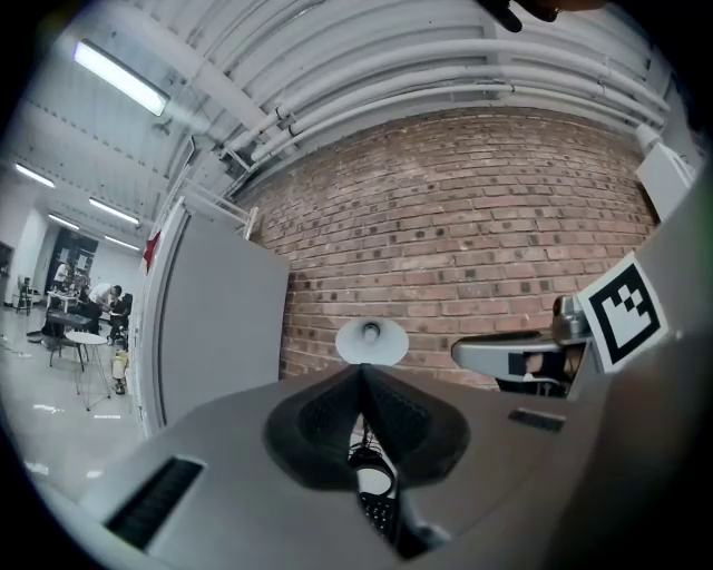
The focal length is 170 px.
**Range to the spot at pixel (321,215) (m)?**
0.901m or so.

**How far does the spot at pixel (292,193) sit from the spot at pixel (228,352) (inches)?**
Approximately 43.3in.

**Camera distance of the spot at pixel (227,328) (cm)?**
Roughly 49.8cm from the viewpoint.

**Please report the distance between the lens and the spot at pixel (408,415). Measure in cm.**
Roughly 6.3cm from the viewpoint.

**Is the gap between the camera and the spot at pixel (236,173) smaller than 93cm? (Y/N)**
N.

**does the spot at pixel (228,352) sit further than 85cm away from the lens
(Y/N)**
N.

